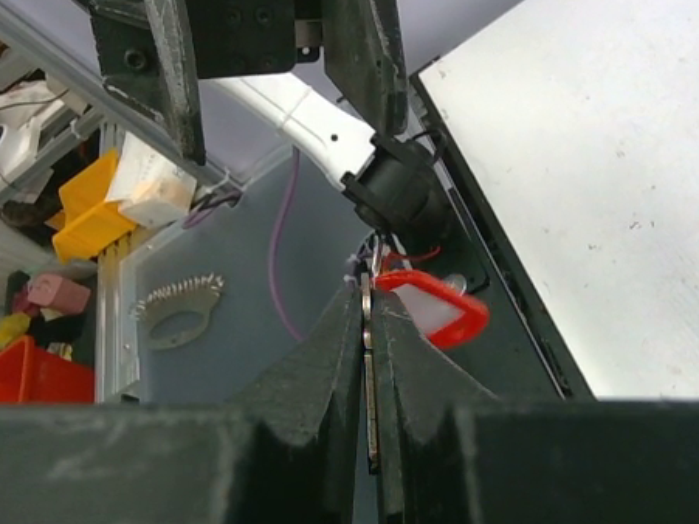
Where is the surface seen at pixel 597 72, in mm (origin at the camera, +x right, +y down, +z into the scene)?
(274, -209, 649)

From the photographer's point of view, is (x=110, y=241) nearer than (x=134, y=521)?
No

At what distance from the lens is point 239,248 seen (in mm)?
863

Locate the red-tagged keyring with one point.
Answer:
(428,307)

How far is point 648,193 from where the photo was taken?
0.559m

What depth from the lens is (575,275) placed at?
568mm

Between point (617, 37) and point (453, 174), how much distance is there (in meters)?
0.237

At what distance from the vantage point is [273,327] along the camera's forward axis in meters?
0.759

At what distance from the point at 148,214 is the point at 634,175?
2.347 ft

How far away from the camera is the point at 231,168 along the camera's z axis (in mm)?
926

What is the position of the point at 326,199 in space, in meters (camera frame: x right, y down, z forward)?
(-0.030, -0.083, 0.807)

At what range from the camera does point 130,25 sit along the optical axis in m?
0.176

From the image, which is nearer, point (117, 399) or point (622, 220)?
point (622, 220)

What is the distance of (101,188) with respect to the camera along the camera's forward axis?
1.046 meters

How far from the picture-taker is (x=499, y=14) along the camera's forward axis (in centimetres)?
82.3

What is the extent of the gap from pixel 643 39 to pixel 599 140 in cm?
13.2

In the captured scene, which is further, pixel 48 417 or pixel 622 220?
pixel 622 220

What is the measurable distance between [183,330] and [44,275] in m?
2.080
